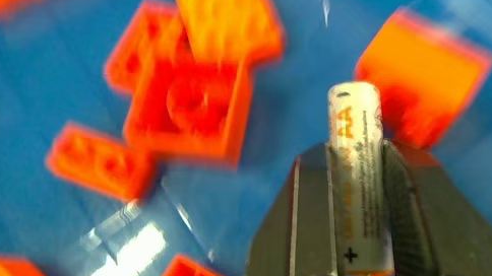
Input: If the robot clears objects from right to left in the image, which does it pick first, the long orange toy brick near x=90, y=159 or the battery near x=355, y=104?
Output: The battery
Input: For a viewer looking at a mirror reflection of this photo, which item sits on the right-hand side, the battery near x=355, y=104 or the long orange toy brick near x=90, y=159?
Output: The long orange toy brick
